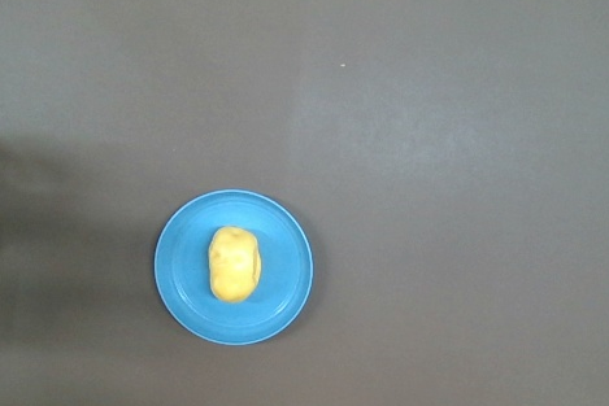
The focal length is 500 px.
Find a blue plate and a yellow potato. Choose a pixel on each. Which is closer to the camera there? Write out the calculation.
Blue plate: pixel (247, 322), depth: about 65.9 cm
Yellow potato: pixel (235, 262), depth: about 59.9 cm
Comparison: 59.9 < 65.9
Answer: yellow potato
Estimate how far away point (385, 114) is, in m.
0.62
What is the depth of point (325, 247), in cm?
65.4
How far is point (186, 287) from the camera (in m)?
0.65
